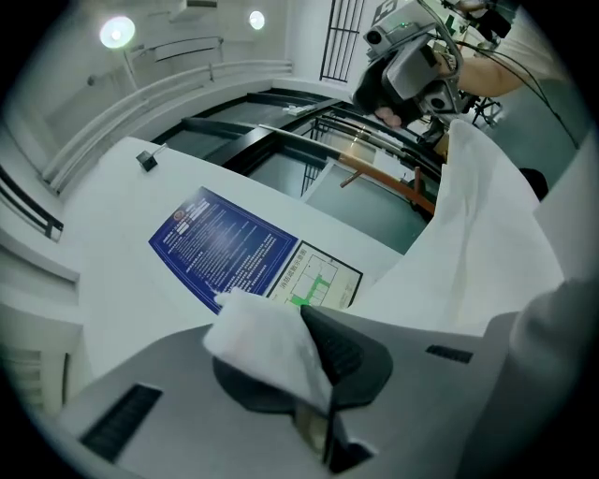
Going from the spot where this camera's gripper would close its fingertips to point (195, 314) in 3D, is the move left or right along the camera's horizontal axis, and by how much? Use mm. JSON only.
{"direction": "left", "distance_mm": 284}

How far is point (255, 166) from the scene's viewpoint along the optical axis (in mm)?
1250

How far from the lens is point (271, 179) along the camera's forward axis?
3.897ft

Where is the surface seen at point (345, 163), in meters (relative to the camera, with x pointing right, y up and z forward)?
(0.170, 0.263, 0.459)

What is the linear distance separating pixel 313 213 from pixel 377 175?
26.8 cm

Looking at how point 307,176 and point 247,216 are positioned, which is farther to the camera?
point 307,176

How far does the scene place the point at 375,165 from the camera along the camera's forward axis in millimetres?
1308

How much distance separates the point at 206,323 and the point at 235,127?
197.4 cm

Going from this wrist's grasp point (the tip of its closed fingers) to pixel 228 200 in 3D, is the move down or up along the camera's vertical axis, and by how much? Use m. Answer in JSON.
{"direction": "up", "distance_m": 0.184}

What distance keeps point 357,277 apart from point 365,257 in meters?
0.073

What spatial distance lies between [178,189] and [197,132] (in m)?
2.201

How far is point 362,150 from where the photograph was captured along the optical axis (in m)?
1.481

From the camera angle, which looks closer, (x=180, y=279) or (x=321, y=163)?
(x=180, y=279)

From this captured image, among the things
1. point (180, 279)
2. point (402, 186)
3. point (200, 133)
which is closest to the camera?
point (180, 279)

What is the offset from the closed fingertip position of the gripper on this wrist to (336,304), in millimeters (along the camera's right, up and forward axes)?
(95, -129, 241)

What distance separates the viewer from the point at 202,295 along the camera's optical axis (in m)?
0.325

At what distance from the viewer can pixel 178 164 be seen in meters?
0.572

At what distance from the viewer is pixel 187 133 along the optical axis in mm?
1675

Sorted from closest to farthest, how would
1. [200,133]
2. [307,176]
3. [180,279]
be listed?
[180,279] → [307,176] → [200,133]

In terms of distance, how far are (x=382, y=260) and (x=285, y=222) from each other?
13.55 inches

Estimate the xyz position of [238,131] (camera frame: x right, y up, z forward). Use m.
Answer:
(-0.727, 1.280, 1.412)

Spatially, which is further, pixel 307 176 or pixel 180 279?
pixel 307 176

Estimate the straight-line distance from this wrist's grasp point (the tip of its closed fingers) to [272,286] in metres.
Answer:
0.271

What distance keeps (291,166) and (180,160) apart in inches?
37.80

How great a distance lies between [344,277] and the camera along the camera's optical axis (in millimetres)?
388

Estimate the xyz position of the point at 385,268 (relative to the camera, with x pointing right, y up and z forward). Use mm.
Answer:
(283, -106, 413)

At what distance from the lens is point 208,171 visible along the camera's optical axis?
0.546m
